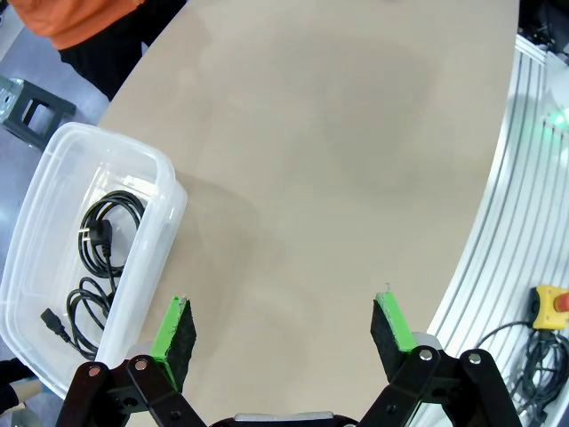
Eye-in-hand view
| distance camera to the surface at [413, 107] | 42.3 cm |
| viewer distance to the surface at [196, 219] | 42.9 cm |
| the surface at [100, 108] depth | 152.2 cm |
